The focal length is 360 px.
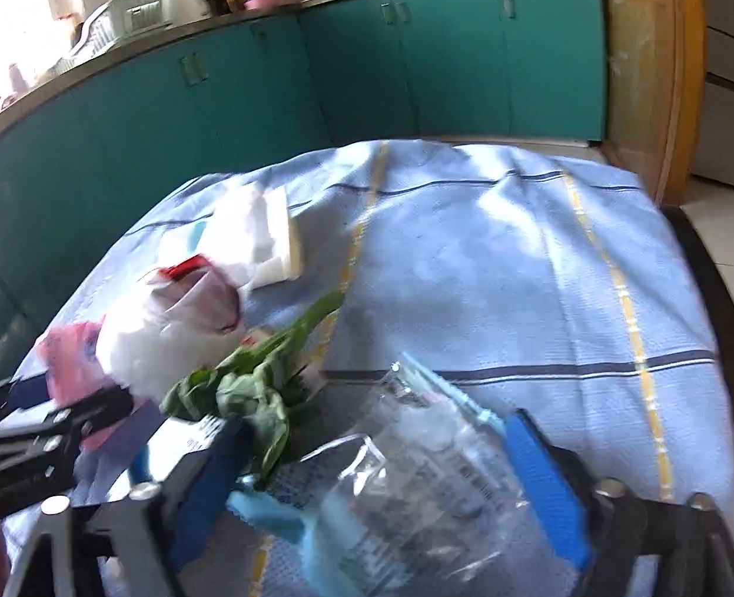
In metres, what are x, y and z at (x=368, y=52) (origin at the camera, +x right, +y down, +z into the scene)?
(-0.005, -1.055, 1.295)

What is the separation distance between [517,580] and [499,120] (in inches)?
64.52

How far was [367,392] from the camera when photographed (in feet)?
0.512

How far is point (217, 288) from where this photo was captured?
148 mm

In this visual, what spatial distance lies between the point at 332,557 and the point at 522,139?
167.9 cm

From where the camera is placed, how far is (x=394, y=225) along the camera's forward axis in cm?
24.4

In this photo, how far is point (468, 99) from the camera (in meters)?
1.344

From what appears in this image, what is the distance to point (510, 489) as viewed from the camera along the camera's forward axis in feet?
0.338

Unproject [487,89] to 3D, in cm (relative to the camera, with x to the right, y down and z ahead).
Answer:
(49.5, -88.5, 128.2)

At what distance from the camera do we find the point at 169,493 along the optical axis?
0.213ft

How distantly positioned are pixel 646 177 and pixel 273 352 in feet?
4.235

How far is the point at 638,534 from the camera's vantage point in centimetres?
4.5

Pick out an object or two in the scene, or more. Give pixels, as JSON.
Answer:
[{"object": "clear plastic wrapper", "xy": [419, 490]}]

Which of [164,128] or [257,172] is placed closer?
[257,172]

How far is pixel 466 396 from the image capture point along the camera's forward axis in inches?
5.33

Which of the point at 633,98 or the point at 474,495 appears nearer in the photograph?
the point at 474,495

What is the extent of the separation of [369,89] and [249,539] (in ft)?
5.462

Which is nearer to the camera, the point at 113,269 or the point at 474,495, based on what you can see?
the point at 474,495
